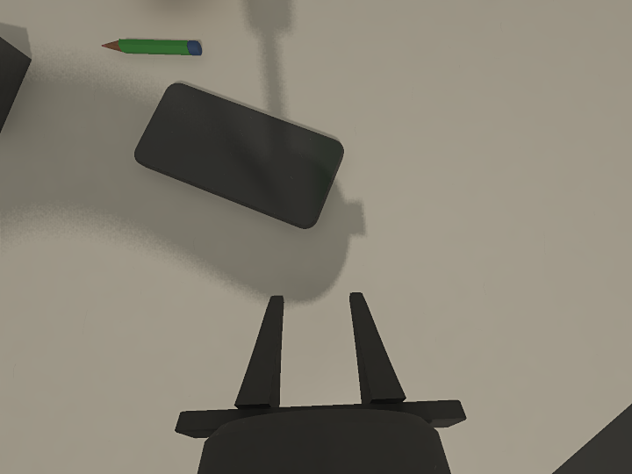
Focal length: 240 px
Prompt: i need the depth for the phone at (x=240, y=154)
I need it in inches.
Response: 7.4 in

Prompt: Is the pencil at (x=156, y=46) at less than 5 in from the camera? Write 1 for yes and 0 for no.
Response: 0

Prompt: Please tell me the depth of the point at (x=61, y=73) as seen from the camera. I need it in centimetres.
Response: 21.0 cm

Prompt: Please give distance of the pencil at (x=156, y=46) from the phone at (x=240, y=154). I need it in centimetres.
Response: 12.4 cm

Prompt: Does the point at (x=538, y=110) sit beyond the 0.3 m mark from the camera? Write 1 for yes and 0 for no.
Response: 0

